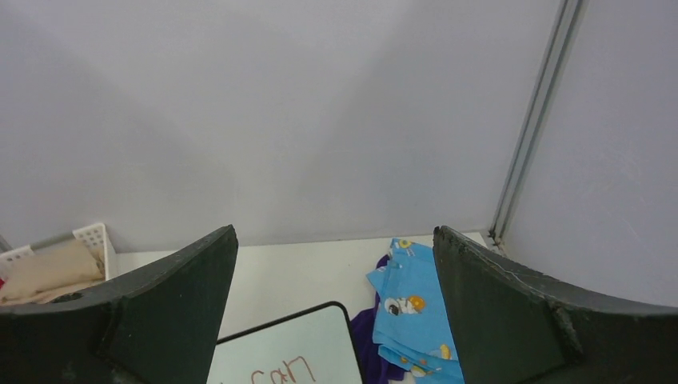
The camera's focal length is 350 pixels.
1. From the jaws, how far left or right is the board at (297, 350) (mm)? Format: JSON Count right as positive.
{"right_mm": -50}
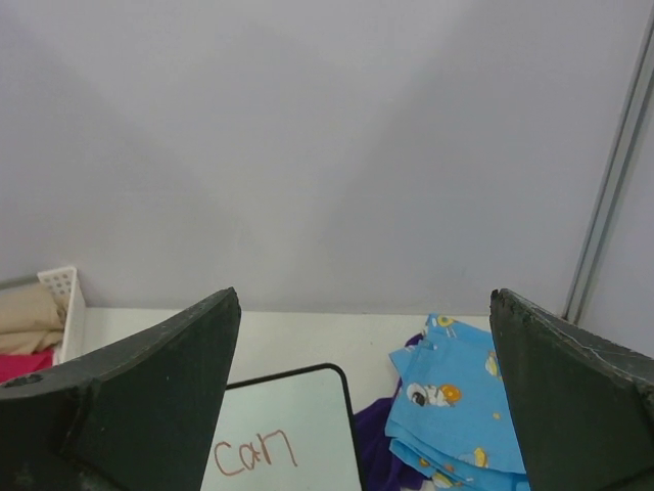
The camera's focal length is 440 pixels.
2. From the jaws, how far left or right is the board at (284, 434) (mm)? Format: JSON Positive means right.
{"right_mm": -83}
